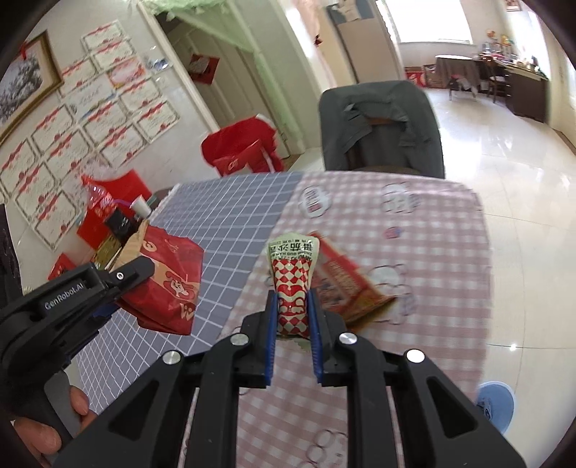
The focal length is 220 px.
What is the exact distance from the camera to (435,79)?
7.889 feet

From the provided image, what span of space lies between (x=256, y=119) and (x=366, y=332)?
0.94 meters

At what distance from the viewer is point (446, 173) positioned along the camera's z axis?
1287mm

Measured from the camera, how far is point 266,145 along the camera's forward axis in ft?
3.02

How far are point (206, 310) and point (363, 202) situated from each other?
0.32 metres

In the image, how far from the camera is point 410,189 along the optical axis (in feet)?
1.10

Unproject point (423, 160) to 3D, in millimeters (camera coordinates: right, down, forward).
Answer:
(556, -338, 758)

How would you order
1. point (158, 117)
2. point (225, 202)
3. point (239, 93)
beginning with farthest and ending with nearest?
point (239, 93) > point (158, 117) > point (225, 202)

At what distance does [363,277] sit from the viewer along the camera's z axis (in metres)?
0.26

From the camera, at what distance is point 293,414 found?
186 millimetres

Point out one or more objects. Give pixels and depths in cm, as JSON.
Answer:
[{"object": "red-and-white checkered sachet", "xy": [291, 277], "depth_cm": 12.6}, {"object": "flat red carton", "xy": [345, 285], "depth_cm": 26.0}]

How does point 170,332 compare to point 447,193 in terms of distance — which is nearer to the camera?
point 170,332

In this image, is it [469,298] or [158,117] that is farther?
[158,117]

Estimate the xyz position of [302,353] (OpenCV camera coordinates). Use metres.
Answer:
(0.014, 0.130, 0.235)

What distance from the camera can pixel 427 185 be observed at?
324mm

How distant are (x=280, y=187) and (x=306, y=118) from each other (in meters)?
1.90

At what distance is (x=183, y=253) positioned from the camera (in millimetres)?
207

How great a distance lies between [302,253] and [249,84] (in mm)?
2302
